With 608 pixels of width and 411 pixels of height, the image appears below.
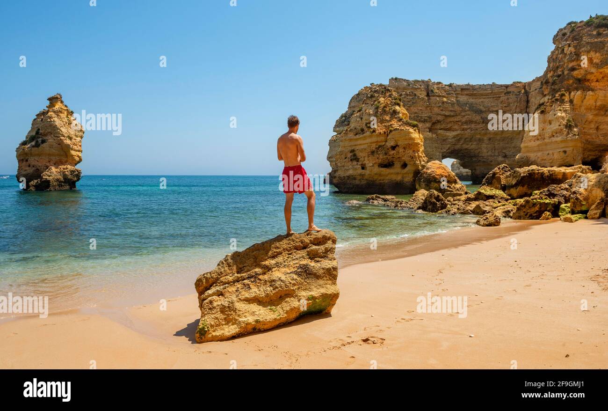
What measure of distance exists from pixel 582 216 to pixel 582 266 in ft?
29.6

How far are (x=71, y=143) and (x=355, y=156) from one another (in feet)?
97.5

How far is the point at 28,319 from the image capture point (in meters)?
5.86

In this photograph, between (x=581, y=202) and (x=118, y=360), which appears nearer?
(x=118, y=360)

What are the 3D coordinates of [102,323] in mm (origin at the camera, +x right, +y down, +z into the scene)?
(-2876, 1683, 5562)

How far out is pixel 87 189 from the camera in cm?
5891

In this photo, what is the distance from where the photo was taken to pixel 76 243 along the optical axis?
12953 millimetres

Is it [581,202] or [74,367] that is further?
[581,202]

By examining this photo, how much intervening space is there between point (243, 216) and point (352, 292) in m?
15.8

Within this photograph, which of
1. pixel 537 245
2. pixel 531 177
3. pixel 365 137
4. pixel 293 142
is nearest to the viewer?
pixel 293 142

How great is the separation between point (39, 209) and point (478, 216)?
26.3 metres

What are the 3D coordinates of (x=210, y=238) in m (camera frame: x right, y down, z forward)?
(-3.35, 1.20, 14.02)

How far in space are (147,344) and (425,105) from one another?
51.9m

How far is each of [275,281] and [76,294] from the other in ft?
14.2

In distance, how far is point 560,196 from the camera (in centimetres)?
1717

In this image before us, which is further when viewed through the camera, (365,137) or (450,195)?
(365,137)

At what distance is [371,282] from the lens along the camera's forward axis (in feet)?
23.5

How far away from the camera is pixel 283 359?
13.2ft

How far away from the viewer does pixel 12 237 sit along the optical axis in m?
14.3

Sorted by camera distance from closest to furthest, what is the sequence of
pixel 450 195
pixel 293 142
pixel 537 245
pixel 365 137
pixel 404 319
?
1. pixel 404 319
2. pixel 293 142
3. pixel 537 245
4. pixel 450 195
5. pixel 365 137

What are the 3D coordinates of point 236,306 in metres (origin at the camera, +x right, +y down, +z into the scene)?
(-0.87, 1.32, 5.07)

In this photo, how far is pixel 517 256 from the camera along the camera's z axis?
336 inches

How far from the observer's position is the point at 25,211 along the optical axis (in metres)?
23.7
